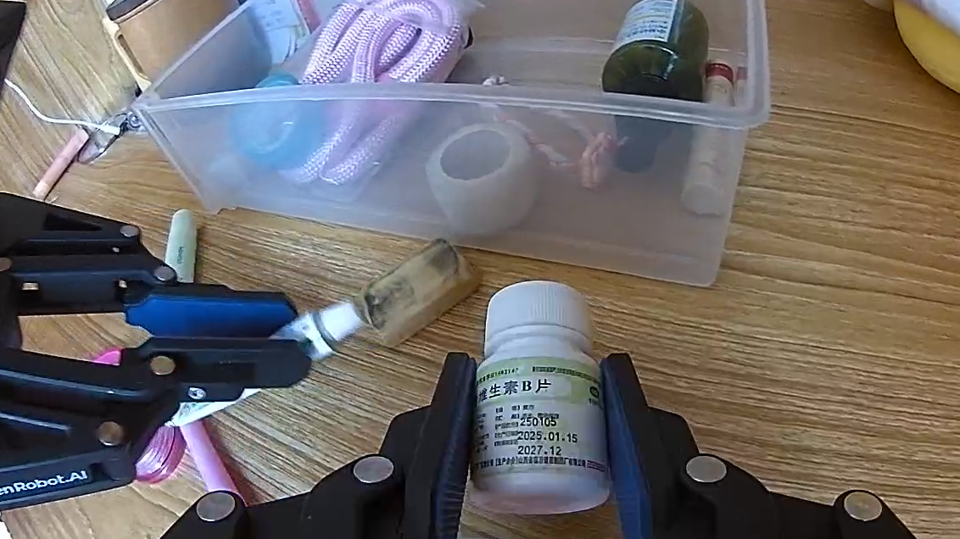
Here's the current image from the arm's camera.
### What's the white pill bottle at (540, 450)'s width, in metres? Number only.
0.026

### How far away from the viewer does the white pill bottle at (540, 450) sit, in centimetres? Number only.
9.4

